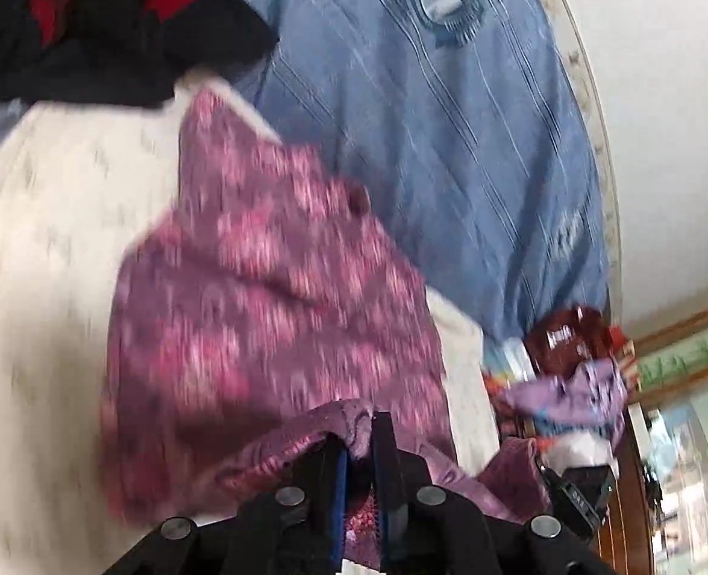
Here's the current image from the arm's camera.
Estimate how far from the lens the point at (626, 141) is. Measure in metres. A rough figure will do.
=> Roughly 0.75 m from the viewpoint.
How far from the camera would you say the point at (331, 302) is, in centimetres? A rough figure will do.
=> That's 34 cm.
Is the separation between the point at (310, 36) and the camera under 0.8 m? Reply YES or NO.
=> YES.
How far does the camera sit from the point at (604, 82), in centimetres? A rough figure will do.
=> About 63 cm from the camera.
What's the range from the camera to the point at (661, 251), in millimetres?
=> Its depth is about 1067 mm.
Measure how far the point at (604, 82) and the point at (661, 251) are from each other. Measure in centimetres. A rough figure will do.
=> Somewhere around 82 cm.
